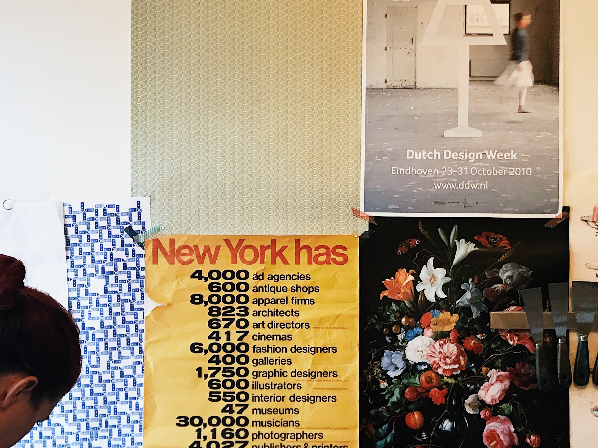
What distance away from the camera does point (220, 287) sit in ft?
5.25

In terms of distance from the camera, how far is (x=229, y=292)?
1.60 m

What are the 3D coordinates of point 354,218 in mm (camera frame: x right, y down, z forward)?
(133, -12, 1600)

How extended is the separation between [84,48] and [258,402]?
36.9 inches

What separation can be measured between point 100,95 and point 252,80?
1.20ft

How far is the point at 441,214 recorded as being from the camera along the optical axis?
5.18 feet

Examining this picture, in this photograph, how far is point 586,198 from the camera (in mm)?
1580

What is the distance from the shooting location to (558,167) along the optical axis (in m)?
1.58

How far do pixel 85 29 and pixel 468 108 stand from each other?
0.93m

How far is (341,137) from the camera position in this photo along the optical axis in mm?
1611

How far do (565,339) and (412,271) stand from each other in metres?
0.39

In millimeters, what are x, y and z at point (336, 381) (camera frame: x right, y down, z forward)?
(90, 370, 1571)

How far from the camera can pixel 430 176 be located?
5.20 feet

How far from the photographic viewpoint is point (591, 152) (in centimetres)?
159

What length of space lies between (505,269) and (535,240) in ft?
0.33

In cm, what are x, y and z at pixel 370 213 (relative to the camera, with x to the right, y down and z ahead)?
(17, -2, 159)

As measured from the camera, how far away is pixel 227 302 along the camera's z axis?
1.60 meters

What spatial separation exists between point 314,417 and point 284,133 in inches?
26.4
